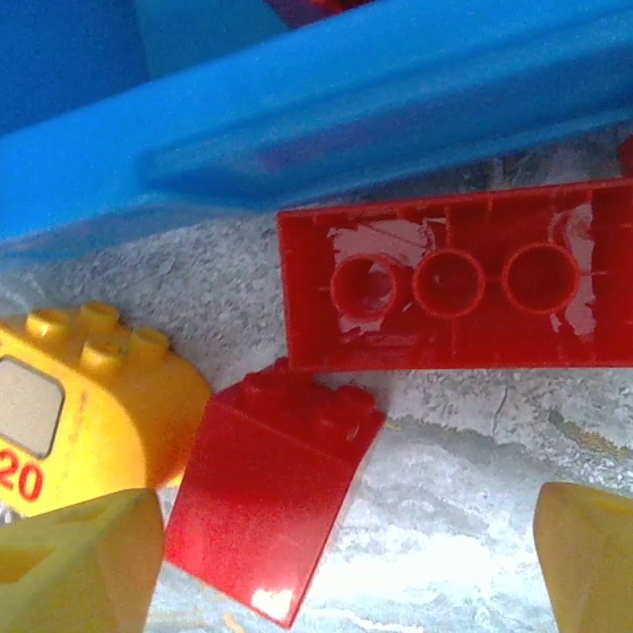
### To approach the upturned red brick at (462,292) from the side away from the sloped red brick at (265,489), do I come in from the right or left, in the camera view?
right

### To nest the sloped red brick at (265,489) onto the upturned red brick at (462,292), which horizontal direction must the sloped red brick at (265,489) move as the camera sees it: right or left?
right

